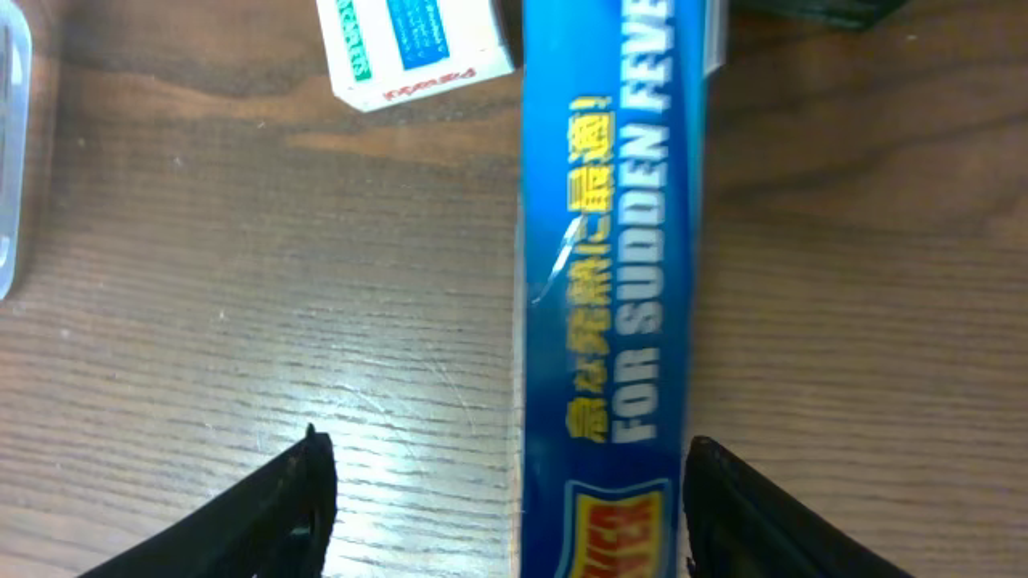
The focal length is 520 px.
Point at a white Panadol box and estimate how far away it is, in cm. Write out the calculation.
Location: (412, 48)
Edge pixels: (328, 55), (508, 55)
Apparent span = 508 - 328 = 180 px
Real span ≈ 5.1 cm
Depth = focal length · real span / apparent span = 520 · 5.1 / 180 = 14.7 cm
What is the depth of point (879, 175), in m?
0.158
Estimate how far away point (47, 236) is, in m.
0.187
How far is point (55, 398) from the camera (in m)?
0.192
